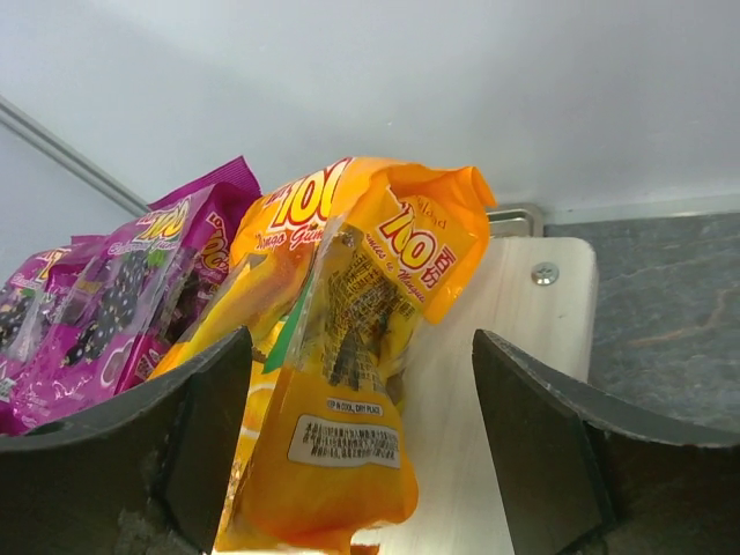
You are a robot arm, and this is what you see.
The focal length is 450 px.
In the frame, the floor purple bag at column 73, row 372 relative to the orange-yellow candy bag at column 327, row 476 is on the left.
Relative to the floor purple bag at column 73, row 372, the orange-yellow candy bag at column 327, row 476 in camera depth is closer.
